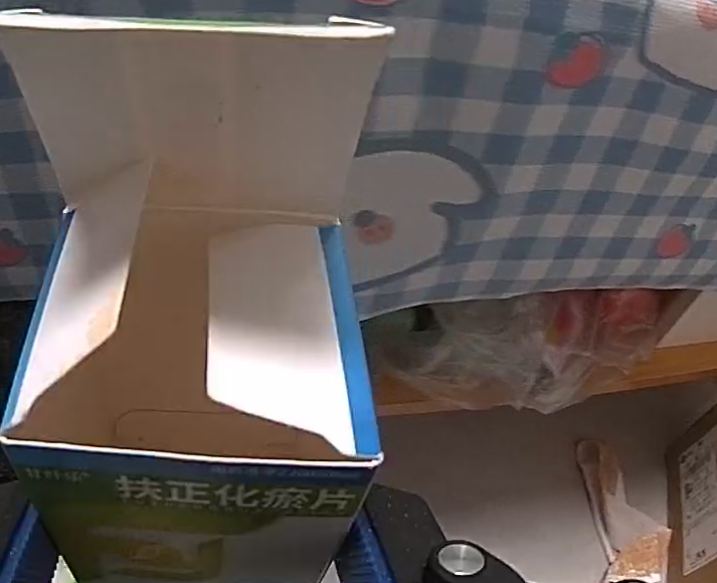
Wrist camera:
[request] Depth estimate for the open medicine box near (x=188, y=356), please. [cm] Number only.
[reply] 7.4
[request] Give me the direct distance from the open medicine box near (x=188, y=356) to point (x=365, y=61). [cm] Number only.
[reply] 4.4
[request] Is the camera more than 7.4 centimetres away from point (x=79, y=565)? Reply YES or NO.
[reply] YES
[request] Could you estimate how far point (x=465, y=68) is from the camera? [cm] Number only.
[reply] 19.5
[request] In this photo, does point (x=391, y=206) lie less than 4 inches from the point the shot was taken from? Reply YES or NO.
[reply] NO
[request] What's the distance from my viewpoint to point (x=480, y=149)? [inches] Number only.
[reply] 8.9
